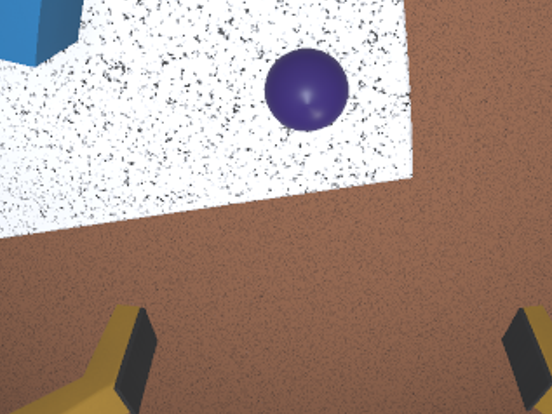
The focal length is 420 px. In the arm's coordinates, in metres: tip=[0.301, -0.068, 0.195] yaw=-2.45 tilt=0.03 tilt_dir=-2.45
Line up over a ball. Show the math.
Ball: at (307, 89)
Spot straight below the gripper: (315, 119)
Offset right in the image ≈ -0.007 m
Offset up in the image ≈ 0.031 m
Image right, in the arm's axes = (cos(yaw), sin(yaw)) = (cos(-2.45), sin(-2.45)) = (-0.770, -0.638)
Image up, in the arm's axes = (-sin(yaw), cos(yaw)) = (0.638, -0.770)
Move = offset right × image right + offset up × image up = -0.007 × (-0.770, -0.638) + 0.031 × (0.638, -0.770) = (0.025, -0.019) m
New position = tip + move = (0.301, -0.068) + (0.025, -0.019) = (0.326, -0.087) m
Distance to move = √(0.025² + (-0.019)²) = 0.031 m
Lined up already (within 0.02 m)? 0.031 ≥ 0.02, so no
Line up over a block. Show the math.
Block: at (2, 13)
Spot straight below the gripper: (315, 119)
Offset right in the image ≈ -0.141 m
Offset up in the image ≈ 0.077 m
Image right, in the arm's axes = (cos(yaw), sin(yaw)) = (cos(-2.45), sin(-2.45)) = (-0.770, -0.638)
Image up, in the arm's axes = (-sin(yaw), cos(yaw)) = (0.638, -0.770)
Move = offset right × image right + offset up × image up = -0.141 × (-0.770, -0.638) + 0.077 × (0.638, -0.770) = (0.158, 0.031) m
New position = tip + move = (0.301, -0.068) + (0.158, 0.031) = (0.459, -0.037) m
Distance to move = √(0.158² + 0.031²) = 0.161 m
Lined up already (within 0.02 m)? 0.161 ≥ 0.02, so no
